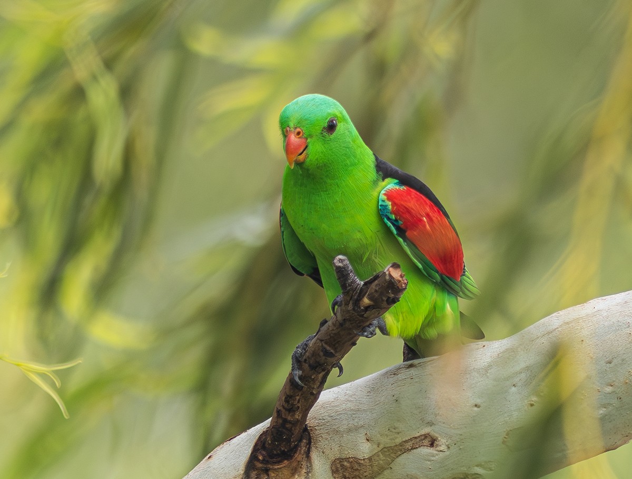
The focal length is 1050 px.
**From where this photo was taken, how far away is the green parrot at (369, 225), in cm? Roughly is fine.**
64 cm, roughly.

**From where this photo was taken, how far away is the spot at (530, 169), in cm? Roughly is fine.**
43 cm, roughly.

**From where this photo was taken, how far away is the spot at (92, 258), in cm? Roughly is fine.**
67 cm, roughly.

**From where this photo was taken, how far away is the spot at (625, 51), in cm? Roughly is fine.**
43 cm, roughly.

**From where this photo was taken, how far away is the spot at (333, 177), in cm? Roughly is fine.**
63 cm, roughly.

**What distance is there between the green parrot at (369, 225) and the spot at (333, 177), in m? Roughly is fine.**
I'd say 0.04 m.

